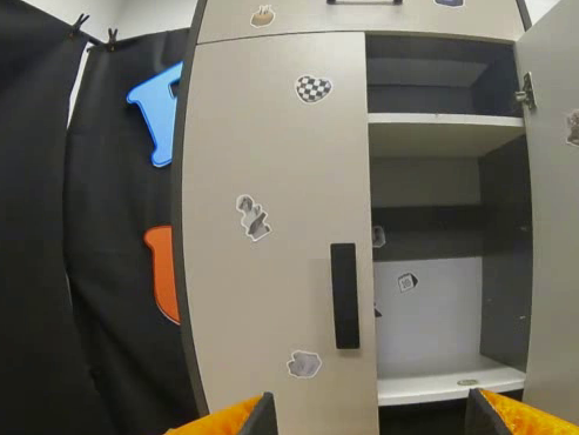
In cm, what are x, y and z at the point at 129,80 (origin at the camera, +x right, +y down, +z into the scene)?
(-49.7, -45.5, 98.9)

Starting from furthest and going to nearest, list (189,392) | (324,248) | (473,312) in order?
(189,392), (473,312), (324,248)

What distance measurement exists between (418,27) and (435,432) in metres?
0.819

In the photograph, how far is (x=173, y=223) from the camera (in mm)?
484

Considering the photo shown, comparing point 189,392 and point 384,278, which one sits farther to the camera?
point 189,392

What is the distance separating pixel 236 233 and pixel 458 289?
1.626ft

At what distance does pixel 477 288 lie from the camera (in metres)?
0.697

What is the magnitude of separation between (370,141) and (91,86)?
3.010 ft

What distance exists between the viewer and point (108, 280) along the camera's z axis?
95.5cm

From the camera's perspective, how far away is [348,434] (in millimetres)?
465

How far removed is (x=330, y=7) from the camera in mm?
478

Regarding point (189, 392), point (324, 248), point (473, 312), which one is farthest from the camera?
point (189, 392)

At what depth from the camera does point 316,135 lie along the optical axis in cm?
46.9

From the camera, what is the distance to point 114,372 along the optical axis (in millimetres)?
947

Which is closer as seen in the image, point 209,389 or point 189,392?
point 209,389

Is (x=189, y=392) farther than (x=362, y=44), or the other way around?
(x=189, y=392)

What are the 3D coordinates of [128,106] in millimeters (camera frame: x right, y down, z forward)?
(-481, -359, 983)

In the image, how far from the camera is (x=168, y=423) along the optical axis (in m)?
0.938

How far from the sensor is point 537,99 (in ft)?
1.285

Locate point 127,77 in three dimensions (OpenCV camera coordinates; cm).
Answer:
(-51.0, -47.1, 99.1)

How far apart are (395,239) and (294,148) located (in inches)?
14.32

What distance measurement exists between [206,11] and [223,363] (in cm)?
59.0

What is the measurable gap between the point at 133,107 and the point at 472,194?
929mm
